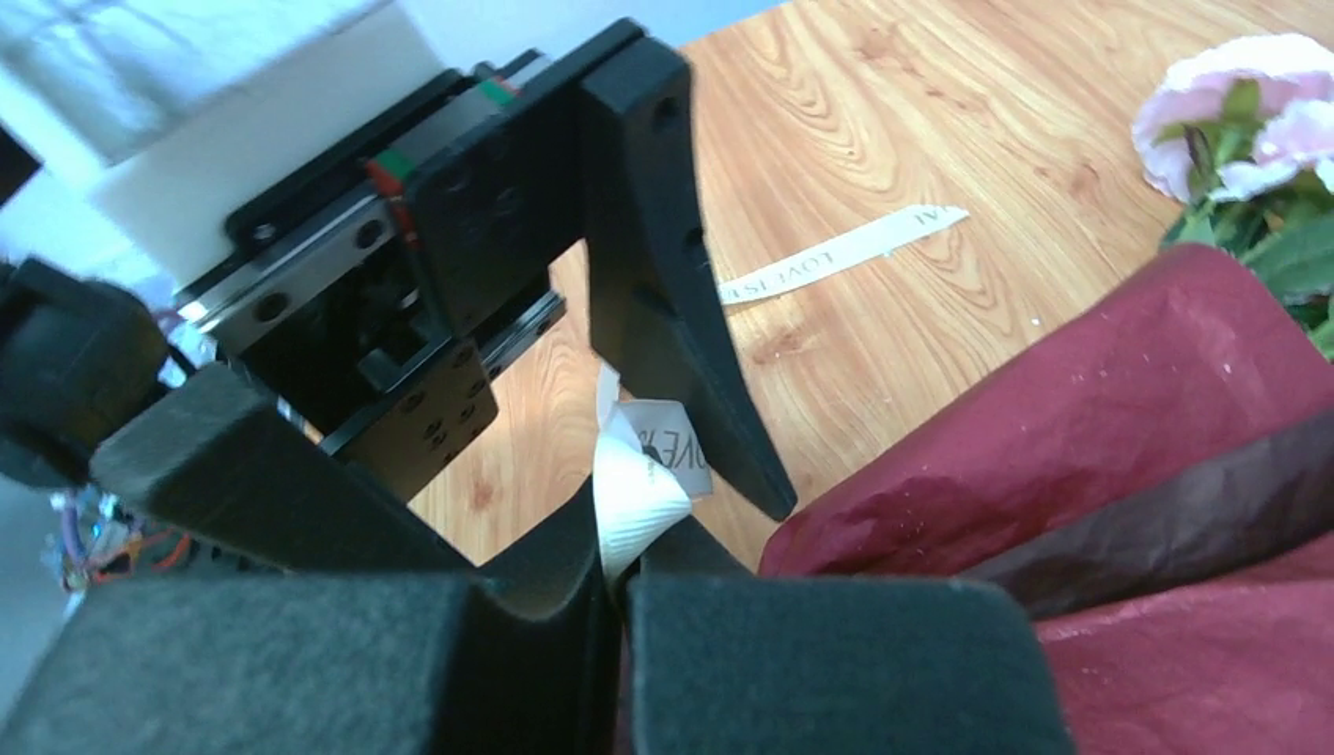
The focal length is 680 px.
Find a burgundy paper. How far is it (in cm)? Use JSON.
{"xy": [1183, 370], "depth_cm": 22.5}
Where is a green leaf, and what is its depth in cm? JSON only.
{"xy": [1243, 95], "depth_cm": 28.5}
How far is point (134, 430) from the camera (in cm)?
9.2
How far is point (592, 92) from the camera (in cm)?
12.3
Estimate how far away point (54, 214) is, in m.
0.571
